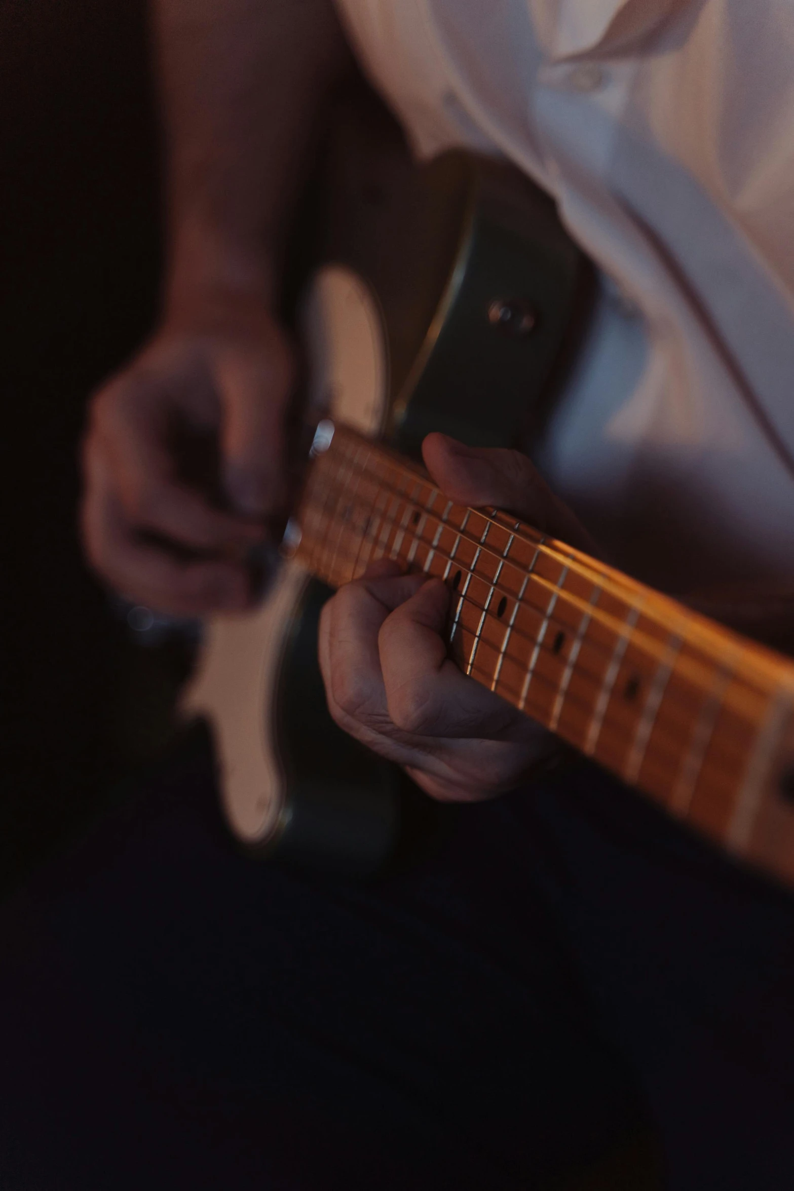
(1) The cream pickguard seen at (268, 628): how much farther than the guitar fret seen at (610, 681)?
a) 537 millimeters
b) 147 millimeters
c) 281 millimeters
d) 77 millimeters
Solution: c)
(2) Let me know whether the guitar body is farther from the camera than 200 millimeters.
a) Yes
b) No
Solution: a)
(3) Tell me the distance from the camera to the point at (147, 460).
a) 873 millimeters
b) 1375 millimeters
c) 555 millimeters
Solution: c)
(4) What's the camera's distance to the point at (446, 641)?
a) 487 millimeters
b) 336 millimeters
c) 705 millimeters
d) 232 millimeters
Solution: b)
